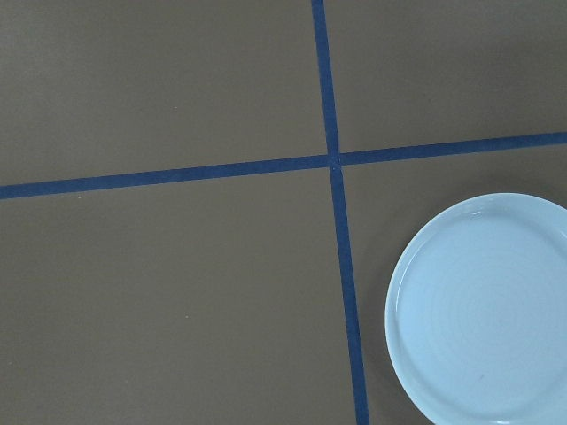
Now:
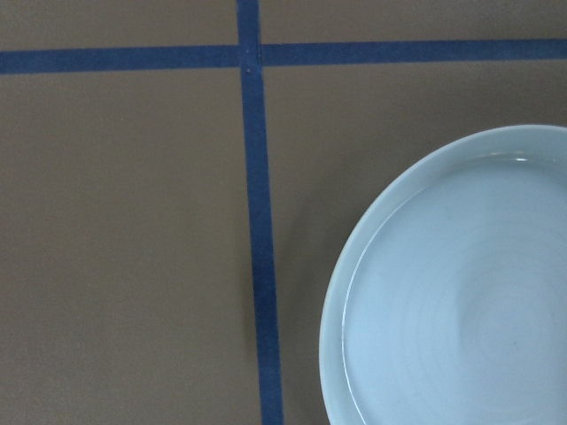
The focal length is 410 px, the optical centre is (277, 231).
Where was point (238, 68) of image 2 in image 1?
[328, 168]
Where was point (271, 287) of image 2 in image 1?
[353, 291]
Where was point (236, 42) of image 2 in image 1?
[326, 153]
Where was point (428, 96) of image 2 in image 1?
[438, 176]
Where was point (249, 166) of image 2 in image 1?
[337, 223]
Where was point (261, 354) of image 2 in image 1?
[349, 331]
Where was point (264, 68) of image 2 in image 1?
[342, 166]
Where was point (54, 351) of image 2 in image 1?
[230, 334]
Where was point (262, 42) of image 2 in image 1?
[340, 151]
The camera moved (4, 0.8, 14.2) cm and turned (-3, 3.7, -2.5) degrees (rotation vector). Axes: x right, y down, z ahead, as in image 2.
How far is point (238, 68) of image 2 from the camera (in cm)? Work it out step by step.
Same point in image 1: (328, 168)
Lens distortion: small
Corrected for the turn = (328, 168) rotated by (3, -3.7, 2.5) degrees = (305, 148)
Disparity in y = 148 - 68 = 80 px
Pixels from centre = 148 - 231 = -83 px
Depth = (focal length * move down - pixels from centre * move ahead) / disparity = (410 * 0.8 - (-83) * 14.2) / 80 = (328 - (-1178.6)) / 80 = 1506.6 / 80 = 18.8 cm
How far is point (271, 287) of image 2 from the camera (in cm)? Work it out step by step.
Same point in image 1: (353, 291)
Lens distortion: small
Corrected for the turn = (353, 291) rotated by (3, -3.7, 2.5) degrees = (323, 271)
Disparity in x = 323 - 271 = 52 px
Pixels from centre = 323 - 277 = 46 px
Depth = (focal length * move right - pixels from centre * move ahead) / disparity = (410 * 4 - 46 * 14.2) / 52 = (1640 - 653.2) / 52 = 986.8 / 52 = 19.0 cm
